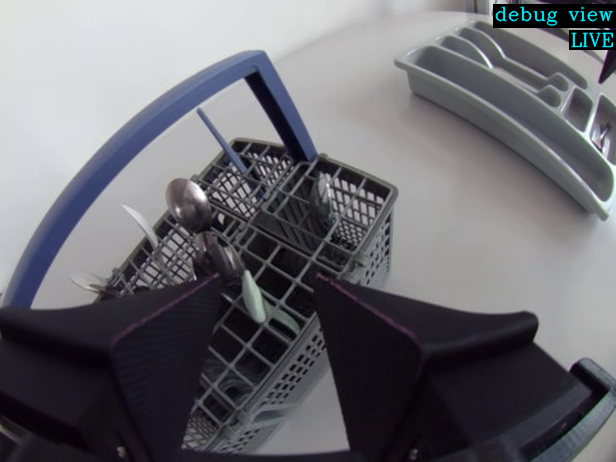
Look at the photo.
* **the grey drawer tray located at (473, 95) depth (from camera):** 0.286m.
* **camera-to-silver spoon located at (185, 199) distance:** 0.161m.
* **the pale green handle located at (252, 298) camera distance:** 0.132m.
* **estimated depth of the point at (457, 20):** 0.514m.
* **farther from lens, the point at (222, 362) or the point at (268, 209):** The point at (268, 209).
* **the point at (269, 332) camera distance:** 0.139m.
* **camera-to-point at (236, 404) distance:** 0.122m.
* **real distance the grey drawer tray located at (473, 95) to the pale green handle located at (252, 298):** 0.337m.
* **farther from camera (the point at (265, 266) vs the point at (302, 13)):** The point at (302, 13).
